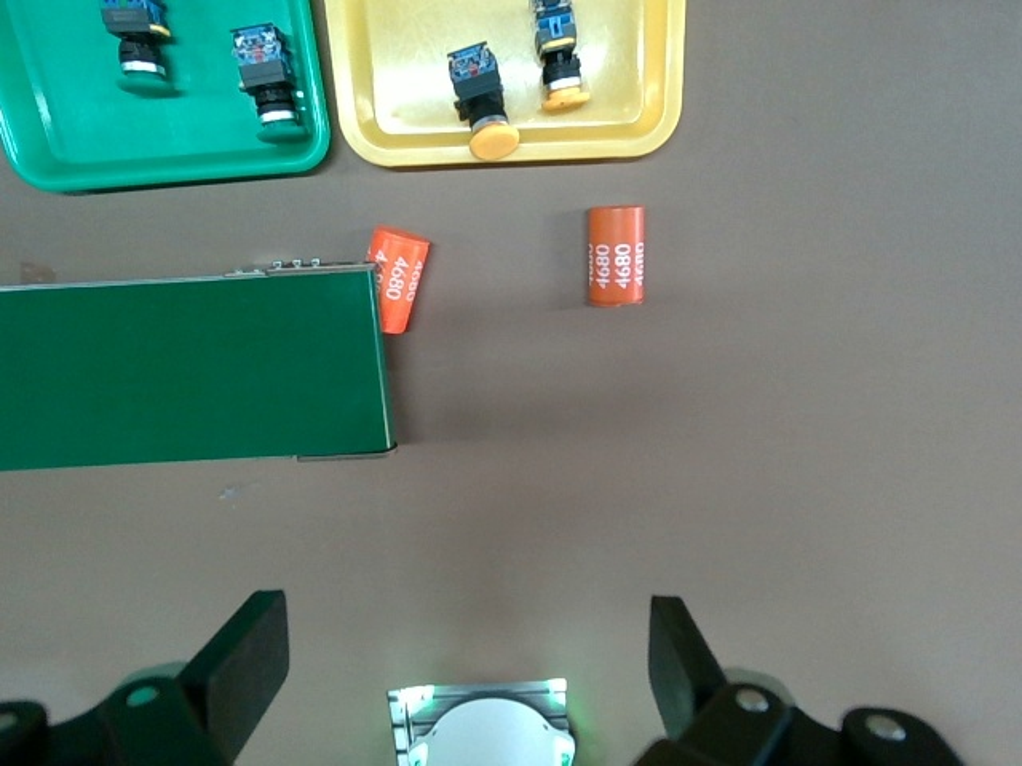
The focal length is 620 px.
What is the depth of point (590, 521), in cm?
61.8
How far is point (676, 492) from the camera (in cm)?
61.0
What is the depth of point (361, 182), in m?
0.515
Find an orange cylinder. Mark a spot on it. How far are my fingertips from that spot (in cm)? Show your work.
Where the fingertips would meet: pixel (474, 610), depth ≈ 16.4 cm
Orange cylinder: pixel (615, 256), depth ≈ 49.8 cm
Ahead = object depth − fingertip depth = 49.8 − 16.4 = 33.4 cm
Right of the fingertips ≈ 9.2 cm
Down from the fingertips ≈ -16.4 cm
Straight-line distance = √(ahead² + right² + down²) = √(33.4² + 9.2² + (-16.4)²) = 38.3 cm
